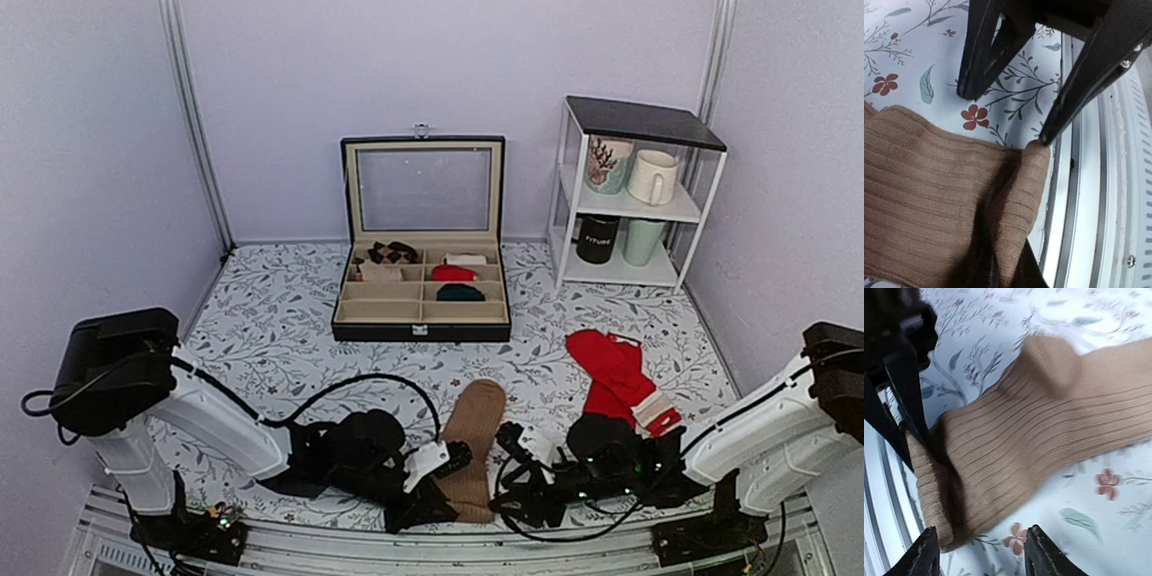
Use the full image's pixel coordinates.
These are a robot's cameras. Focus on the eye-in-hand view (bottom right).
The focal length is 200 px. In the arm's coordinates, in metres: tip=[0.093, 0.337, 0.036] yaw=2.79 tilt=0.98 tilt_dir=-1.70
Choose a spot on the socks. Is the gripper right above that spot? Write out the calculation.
Socks: at (1044, 420)
Going straight down, the gripper lands at: (995, 534)
Gap right in the picture ≈ 0.039 m
Gap up in the picture ≈ 0.067 m
Picture right, in the arm's axes = (cos(yaw), sin(yaw)) = (cos(2.79), sin(2.79)) = (-0.939, 0.344)
Picture up, in the arm's axes = (-sin(yaw), cos(yaw)) = (-0.344, -0.939)
Move = gap right × picture right + gap up × picture up = 0.039 × (-0.939, 0.344) + 0.067 × (-0.344, -0.939) = (-0.060, -0.049) m
Target = tip + move = (0.093, 0.337) + (-0.060, -0.049) = (0.033, 0.288) m
Distance to move = √((-0.060)² + (-0.049)²) = 0.077 m
Lined up (within 0.02 m)? 0.077 ≥ 0.02, so no
